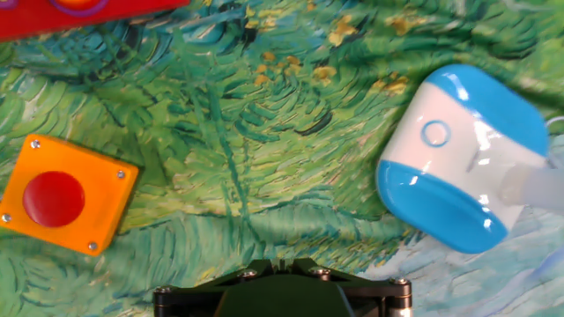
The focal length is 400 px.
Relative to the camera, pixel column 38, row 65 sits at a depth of 34.8 centimetres.
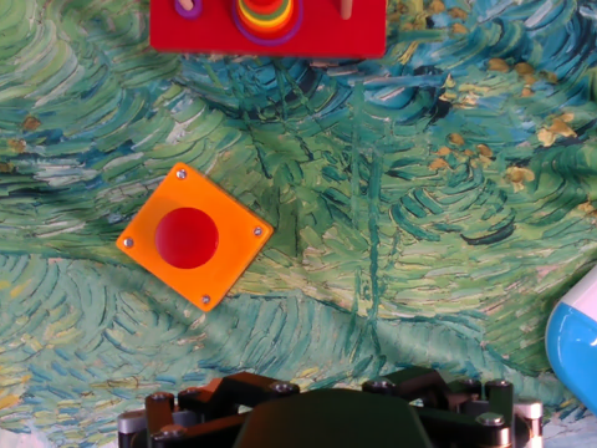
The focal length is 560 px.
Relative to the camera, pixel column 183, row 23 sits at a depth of 43.5 centimetres.
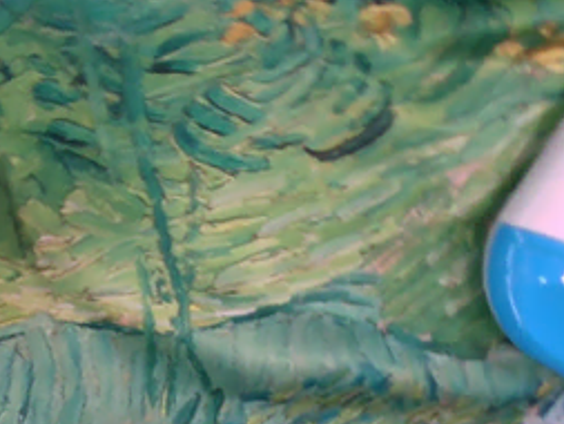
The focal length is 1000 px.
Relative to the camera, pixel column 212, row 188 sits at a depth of 43.9 centimetres.
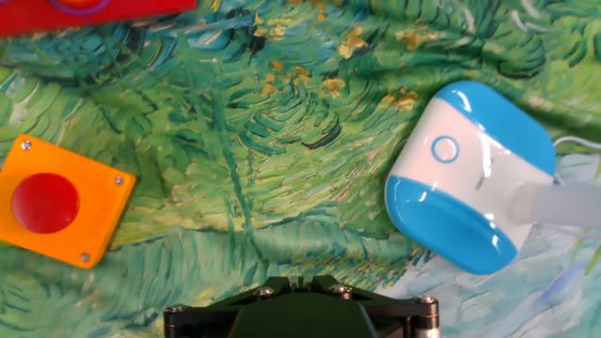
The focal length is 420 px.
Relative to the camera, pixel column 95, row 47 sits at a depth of 35.7 centimetres.
